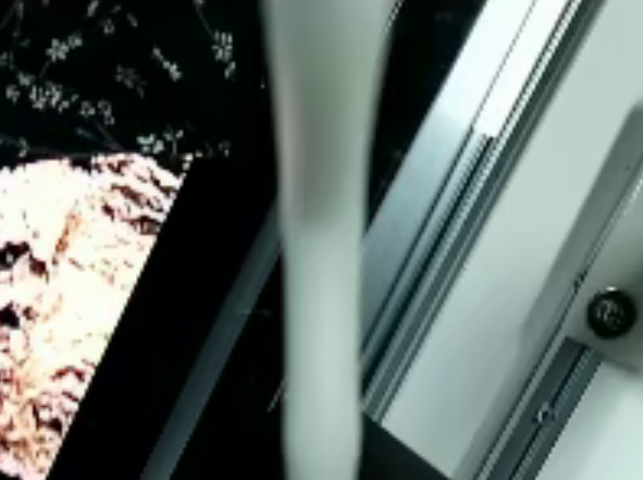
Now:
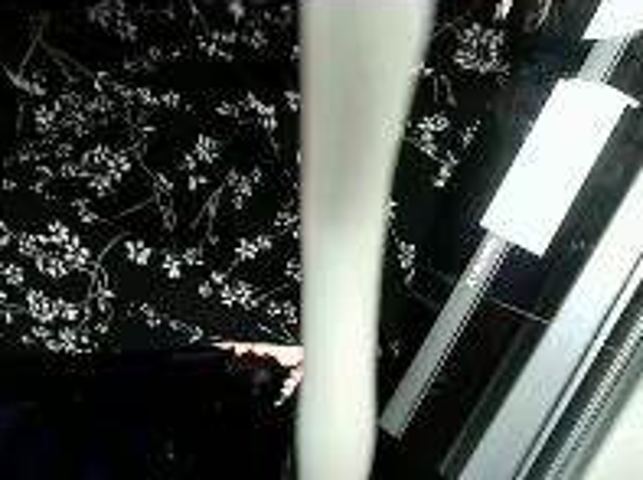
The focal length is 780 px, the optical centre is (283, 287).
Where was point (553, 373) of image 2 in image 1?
[420, 172]
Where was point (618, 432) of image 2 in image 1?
[486, 225]
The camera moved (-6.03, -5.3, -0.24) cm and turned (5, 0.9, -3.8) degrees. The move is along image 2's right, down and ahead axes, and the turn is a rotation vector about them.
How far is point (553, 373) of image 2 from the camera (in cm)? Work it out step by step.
Same point in image 1: (420, 172)
Lens distortion: small
Corrected for the turn = (420, 172) rotated by (-5, -0.9, 3.8) degrees = (411, 250)
Shift in x = 411 − 553 = -142 px
Pixels from centre = 411 − 283 = 128 px
Depth = (focal length × move right − pixels from centre × move ahead) / shift = (780 × (-6.03) − 128 × (-0.24)) / (-142) = (-4703.4 − (-30.72)) / (-142) = -4672.68 / (-142) = 32.9 cm
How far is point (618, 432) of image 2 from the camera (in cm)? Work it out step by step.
Same point in image 1: (486, 225)
Lens distortion: small
Corrected for the turn = (486, 225) rotated by (-5, -0.9, 3.8) degrees = (474, 306)
Shift in x = 474 − 618 = -144 px
Pixels from centre = 474 − 283 = 191 px
Depth = (focal length × move right − pixels from centre × move ahead) / shift = (780 × (-6.03) − 191 × (-0.24)) / (-144) = (-4703.4 − (-45.84)) / (-144) = -4657.56 / (-144) = 32.3 cm
